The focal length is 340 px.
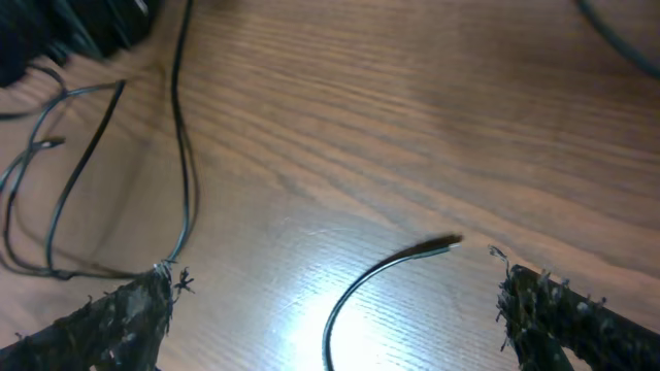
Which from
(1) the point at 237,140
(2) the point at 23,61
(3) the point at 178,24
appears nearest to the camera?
(2) the point at 23,61

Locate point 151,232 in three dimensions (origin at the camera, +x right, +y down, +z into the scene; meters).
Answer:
(-0.169, 0.047, 0.319)

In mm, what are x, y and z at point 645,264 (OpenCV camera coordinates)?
(182, 46, 190)

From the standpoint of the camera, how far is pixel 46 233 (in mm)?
374

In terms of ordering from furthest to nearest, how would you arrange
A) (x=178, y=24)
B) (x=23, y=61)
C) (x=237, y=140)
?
(x=178, y=24)
(x=237, y=140)
(x=23, y=61)

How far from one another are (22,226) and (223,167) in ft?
0.961

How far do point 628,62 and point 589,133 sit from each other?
0.045 meters

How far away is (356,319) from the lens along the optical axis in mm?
248

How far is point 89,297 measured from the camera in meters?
0.349

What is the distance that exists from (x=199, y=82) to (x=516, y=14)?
25.4 cm

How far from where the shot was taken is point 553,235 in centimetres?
20.5

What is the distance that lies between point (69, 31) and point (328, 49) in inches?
6.65

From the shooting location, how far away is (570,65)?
0.203 metres

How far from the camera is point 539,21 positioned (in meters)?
0.210

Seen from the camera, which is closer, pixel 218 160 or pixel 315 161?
pixel 315 161

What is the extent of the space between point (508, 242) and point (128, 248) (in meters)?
0.336

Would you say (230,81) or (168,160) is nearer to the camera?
(230,81)

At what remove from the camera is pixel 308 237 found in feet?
0.861

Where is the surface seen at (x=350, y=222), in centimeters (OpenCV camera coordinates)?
(1.7, 2.9, 25.1)

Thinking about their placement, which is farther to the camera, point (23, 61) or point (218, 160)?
point (218, 160)

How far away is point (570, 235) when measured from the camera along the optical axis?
202mm

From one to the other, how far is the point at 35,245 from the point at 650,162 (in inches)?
22.06

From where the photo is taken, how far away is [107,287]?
339 millimetres
